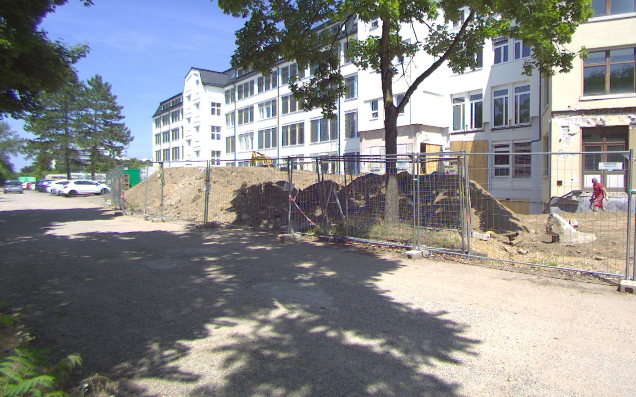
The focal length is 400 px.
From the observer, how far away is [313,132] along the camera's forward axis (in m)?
49.7

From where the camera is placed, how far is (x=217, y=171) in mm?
19611

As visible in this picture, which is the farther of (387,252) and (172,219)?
(172,219)

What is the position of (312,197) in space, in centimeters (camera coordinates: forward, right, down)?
(1386, -17, -5)

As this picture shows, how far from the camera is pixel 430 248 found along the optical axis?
26.8 feet

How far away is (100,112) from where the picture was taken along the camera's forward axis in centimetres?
5893

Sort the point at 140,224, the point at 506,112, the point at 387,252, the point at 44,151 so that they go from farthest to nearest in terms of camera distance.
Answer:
the point at 44,151 > the point at 506,112 > the point at 140,224 > the point at 387,252

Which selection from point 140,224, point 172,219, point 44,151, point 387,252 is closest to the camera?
point 387,252

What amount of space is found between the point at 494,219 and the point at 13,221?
15.1 metres

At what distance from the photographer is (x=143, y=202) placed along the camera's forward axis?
18.1 metres

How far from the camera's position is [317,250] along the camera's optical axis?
8.32 m

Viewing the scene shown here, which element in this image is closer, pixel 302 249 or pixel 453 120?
pixel 302 249

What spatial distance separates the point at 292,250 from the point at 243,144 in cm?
5823

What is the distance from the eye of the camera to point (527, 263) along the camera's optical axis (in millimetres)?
7226

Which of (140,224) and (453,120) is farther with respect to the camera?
(453,120)

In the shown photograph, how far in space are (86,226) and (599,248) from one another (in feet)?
43.4

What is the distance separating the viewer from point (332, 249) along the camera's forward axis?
27.4 ft

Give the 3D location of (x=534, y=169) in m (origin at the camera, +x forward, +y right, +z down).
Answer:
(28.36, 15.77, -2.03)

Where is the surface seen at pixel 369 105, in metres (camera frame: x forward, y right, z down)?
(36.82, 4.77, -8.27)

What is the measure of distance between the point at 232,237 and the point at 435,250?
4846mm

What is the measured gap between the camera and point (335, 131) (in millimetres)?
45686

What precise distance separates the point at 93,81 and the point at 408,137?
50.0m

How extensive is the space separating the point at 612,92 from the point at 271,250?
22337mm
